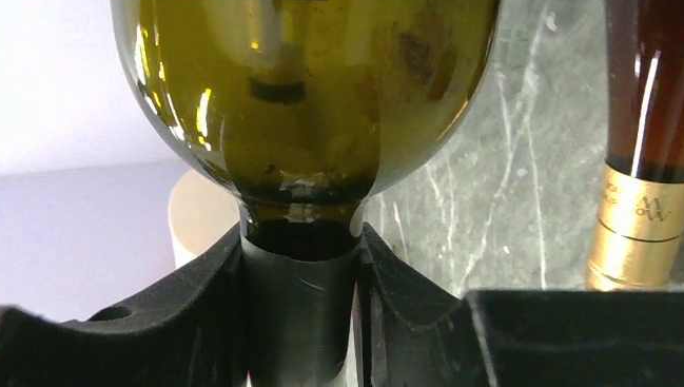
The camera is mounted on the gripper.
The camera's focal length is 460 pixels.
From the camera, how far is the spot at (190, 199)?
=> ~73.9 cm
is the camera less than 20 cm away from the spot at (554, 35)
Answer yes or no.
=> No
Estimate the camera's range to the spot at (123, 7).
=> ~8.4 cm
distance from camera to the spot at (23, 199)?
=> ~88.6 cm
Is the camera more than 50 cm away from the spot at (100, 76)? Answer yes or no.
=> Yes
